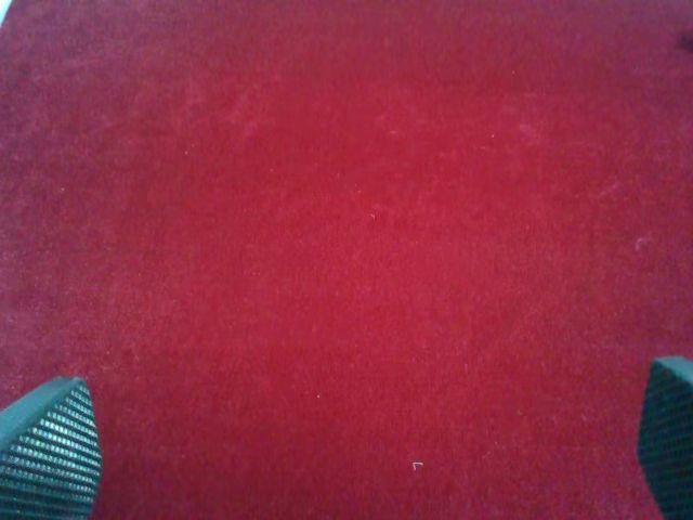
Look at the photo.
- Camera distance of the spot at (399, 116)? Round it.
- The camera is 50 centimetres from the spot at (399, 116).
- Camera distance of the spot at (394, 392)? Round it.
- The camera is 38 centimetres from the spot at (394, 392).
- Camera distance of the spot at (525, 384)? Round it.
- The camera is 38 centimetres from the spot at (525, 384).
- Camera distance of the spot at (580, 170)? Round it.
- The camera is 48 centimetres from the spot at (580, 170).
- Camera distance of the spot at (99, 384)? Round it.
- The camera is 37 centimetres from the spot at (99, 384).
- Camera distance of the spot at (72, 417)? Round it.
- The camera is 11 centimetres from the spot at (72, 417).
